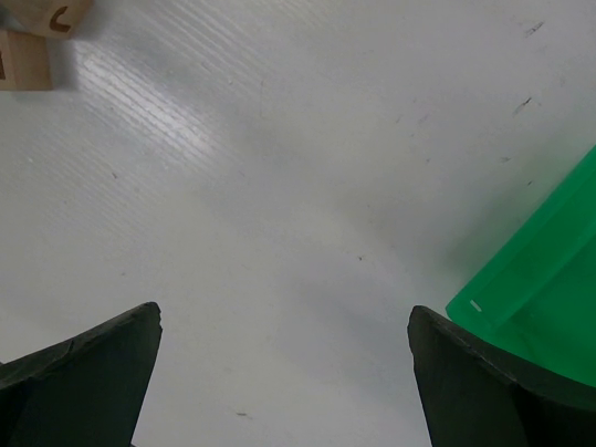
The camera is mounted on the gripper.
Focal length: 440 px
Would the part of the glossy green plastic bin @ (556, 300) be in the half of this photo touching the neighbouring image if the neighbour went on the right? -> yes
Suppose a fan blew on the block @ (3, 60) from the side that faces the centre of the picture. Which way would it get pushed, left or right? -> left
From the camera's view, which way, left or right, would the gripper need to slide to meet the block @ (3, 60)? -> left
